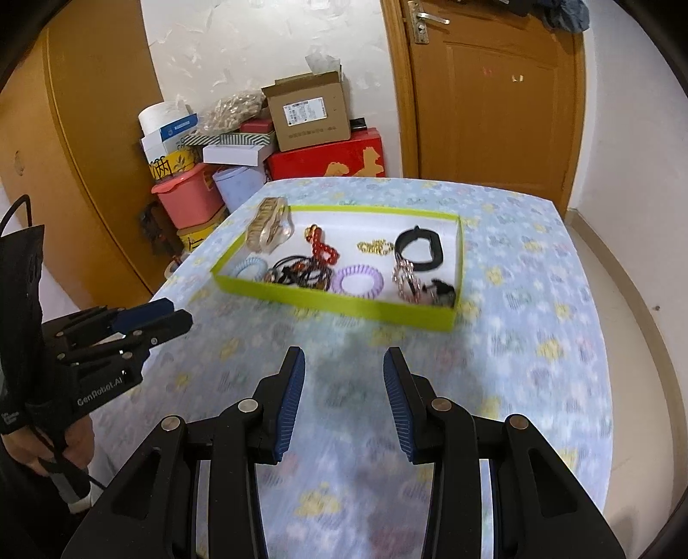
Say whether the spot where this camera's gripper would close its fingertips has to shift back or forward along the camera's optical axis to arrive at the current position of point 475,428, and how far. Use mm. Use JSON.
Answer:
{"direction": "back", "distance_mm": 60}

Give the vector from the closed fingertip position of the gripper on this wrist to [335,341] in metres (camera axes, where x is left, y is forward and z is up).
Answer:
(0.008, 0.110, -0.012)

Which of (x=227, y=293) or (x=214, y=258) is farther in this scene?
(x=214, y=258)

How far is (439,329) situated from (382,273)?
9.4cm

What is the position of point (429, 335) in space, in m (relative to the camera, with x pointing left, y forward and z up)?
(-0.078, 0.226, -0.042)

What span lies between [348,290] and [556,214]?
0.37 m

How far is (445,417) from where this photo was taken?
0.227 feet

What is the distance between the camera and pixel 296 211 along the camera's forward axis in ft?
1.23

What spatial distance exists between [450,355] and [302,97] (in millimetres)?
832

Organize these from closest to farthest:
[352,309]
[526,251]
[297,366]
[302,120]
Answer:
[297,366] < [352,309] < [526,251] < [302,120]

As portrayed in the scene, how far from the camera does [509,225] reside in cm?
31.6

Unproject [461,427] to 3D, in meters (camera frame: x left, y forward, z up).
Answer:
(-0.035, 0.065, -0.041)

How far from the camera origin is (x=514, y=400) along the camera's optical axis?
0.17 metres

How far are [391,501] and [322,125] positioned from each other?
91.5 cm

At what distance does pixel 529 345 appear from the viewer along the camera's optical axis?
195 millimetres

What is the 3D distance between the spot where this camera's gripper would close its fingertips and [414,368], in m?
0.10

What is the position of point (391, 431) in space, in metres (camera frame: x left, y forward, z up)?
(-0.036, 0.174, -0.107)

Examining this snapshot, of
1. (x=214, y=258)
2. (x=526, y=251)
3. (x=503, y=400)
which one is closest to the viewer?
(x=503, y=400)

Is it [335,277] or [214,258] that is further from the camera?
[214,258]

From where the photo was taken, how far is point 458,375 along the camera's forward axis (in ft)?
0.64

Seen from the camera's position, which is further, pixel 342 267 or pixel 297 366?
pixel 342 267

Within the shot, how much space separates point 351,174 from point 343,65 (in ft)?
1.43

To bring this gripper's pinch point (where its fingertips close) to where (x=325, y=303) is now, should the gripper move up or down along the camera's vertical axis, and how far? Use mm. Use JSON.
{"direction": "up", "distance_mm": 22}

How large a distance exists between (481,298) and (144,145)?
108.1 centimetres

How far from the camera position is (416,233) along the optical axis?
0.31 metres

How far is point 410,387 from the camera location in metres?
0.09

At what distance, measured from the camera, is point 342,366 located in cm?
22.0
